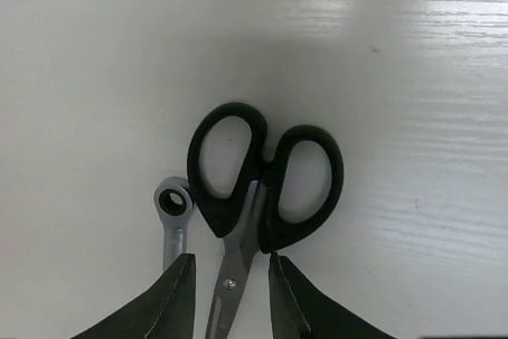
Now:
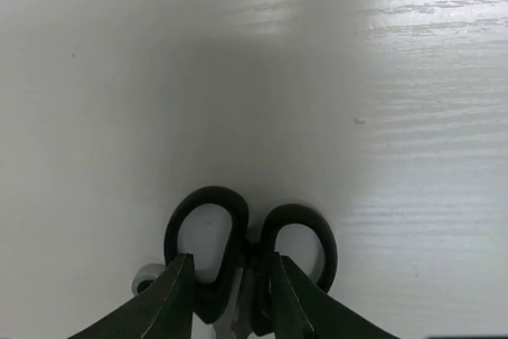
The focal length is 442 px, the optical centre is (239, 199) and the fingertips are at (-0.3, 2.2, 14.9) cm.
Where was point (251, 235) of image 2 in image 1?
[267, 154]
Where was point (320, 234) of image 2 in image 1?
[330, 154]
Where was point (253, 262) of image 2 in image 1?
[266, 175]
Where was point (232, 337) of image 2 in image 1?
[239, 256]
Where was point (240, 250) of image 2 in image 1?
[255, 161]
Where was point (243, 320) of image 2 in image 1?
[251, 237]
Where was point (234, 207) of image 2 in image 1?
[255, 122]
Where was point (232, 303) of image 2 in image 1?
[243, 218]
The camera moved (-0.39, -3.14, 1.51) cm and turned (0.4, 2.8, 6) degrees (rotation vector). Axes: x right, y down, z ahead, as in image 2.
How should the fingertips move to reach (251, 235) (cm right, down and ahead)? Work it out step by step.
In image 1: (267, 154)
Lens distortion: small
Without the rotation = (267, 154) rotated by (-0.4, -2.8, -6) degrees = (241, 156)
Disparity in y = 156 - 235 = -79 px
Pixels from centre = 156 - 199 = -43 px
Depth = (focal length · move down - pixels from centre · move ahead) / disparity = (442 · (-3.14) - (-43) · 1.51) / (-79) = (-1387.88 - (-64.93)) / (-79) = -1322.95 / (-79) = 16.7 cm
Right of the camera = (x - centre x) · depth / focal length = (251 - 239) · 16.7 / 442 = 0.5 cm
Down from the camera = (y - centre y) · depth / focal length = (235 - 199) · 16.7 / 442 = 1.4 cm
From the fingertips = (right, down, depth) - fingertips = (0.5, 1.4, 16.7) - (-0.3, 2.2, 14.9) = (0.8, -0.8, 1.8) cm
Is that point where the fingertips would close? no
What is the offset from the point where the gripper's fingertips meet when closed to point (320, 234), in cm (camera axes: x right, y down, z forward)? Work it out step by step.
In image 1: (330, 154)
Lens distortion: small
Without the rotation = (330, 154) rotated by (-0.4, -2.8, -6) degrees = (303, 149)
Disparity in y = 149 - 234 = -85 px
Pixels from centre = 149 - 199 = -50 px
Depth = (focal length · move down - pixels from centre · move ahead) / disparity = (442 · (-3.14) - (-50) · 1.51) / (-85) = (-1387.88 - (-75.5)) / (-85) = -1312.38 / (-85) = 15.4 cm
Right of the camera = (x - centre x) · depth / focal length = (320 - 239) · 15.4 / 442 = 2.8 cm
Down from the camera = (y - centre y) · depth / focal length = (234 - 199) · 15.4 / 442 = 1.2 cm
From the fingertips = (right, down, depth) - fingertips = (2.8, 1.2, 15.4) - (-0.3, 2.2, 14.9) = (3.1, -1.0, 0.5) cm
Is that point where the fingertips would close? maybe
